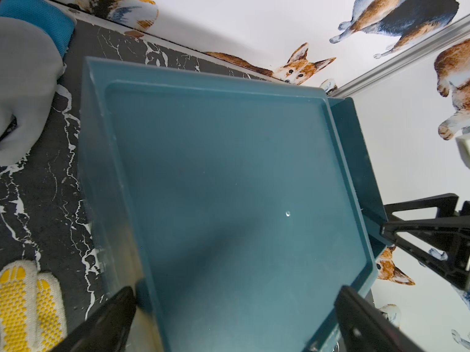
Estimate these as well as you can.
<question>Report the horizontal and vertical correction that brings the gripper in line with the blue cloth at <36, 12>. A rough figure will do.</question>
<answer>The move is 240 millimetres left and 145 millimetres up.</answer>
<question>How much more must the gripper move forward for its fingers to be level with the blue cloth at <36, 12>? A rough figure will do.</question>
<answer>Roughly 241 millimetres.</answer>
